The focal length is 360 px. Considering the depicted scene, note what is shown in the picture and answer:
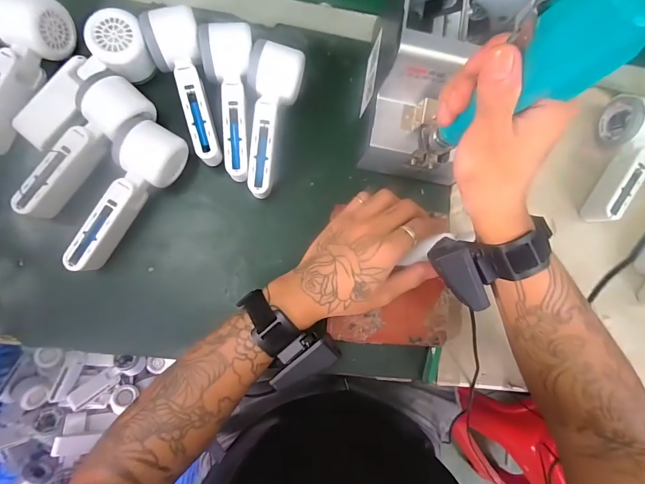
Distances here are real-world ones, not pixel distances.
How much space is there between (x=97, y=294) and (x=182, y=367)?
0.423 ft

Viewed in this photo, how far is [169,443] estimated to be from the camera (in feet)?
0.992

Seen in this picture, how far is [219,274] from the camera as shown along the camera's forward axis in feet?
1.318

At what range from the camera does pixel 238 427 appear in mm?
503

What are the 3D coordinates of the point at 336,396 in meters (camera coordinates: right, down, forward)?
(0.021, 0.225, 0.518)

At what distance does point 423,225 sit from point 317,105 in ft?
0.665

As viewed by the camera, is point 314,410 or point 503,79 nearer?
point 503,79

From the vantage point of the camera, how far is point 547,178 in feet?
1.561

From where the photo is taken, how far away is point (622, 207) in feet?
1.377

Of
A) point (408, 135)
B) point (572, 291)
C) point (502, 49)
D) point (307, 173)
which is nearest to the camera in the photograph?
point (502, 49)

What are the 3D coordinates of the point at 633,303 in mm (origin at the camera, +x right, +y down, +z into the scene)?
(389, 77, 446)

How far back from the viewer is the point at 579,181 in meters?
0.460

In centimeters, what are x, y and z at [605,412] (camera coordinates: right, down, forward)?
(23.2, 13.9, 29.2)

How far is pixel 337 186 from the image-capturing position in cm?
43.0

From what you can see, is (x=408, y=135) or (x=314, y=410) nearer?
(x=408, y=135)

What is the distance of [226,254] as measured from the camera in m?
0.403

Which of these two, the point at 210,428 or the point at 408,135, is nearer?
the point at 210,428

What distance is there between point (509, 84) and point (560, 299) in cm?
18.4

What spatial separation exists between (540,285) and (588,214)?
23.5cm

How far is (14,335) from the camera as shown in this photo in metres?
0.364

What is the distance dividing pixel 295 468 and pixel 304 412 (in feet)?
0.365

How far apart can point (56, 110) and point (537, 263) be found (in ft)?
1.536

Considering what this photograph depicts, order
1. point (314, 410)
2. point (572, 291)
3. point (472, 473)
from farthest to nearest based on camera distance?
1. point (472, 473)
2. point (314, 410)
3. point (572, 291)
